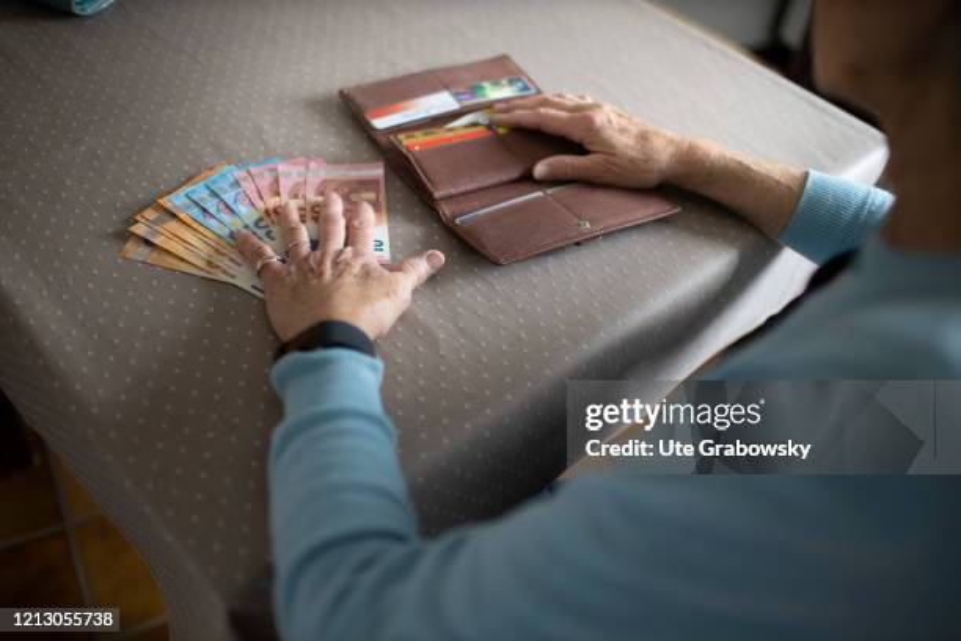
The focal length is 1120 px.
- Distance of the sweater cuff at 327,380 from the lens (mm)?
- 722 mm.
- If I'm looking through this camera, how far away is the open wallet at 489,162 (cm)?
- 96.2 cm.
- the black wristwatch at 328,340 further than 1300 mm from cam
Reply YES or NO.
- NO.
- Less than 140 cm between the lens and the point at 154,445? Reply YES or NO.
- YES.
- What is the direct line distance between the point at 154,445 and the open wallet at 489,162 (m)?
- 0.382 m.
